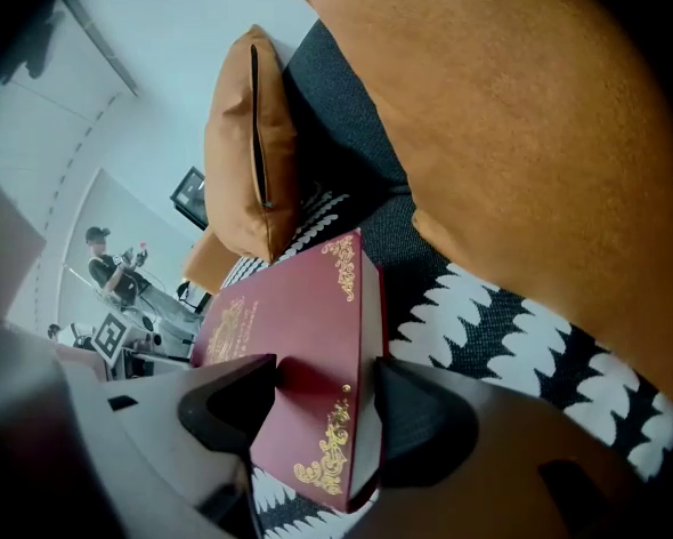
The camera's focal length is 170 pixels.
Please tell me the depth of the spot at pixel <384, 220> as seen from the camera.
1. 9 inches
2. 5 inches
1
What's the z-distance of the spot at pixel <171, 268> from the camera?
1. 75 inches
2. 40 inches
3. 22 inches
1
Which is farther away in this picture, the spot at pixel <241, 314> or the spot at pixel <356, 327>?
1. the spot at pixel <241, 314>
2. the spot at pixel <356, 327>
1
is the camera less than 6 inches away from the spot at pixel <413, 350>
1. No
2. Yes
2
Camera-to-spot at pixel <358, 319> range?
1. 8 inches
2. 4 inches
2
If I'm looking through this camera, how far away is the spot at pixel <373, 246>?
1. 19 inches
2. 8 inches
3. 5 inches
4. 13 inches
2
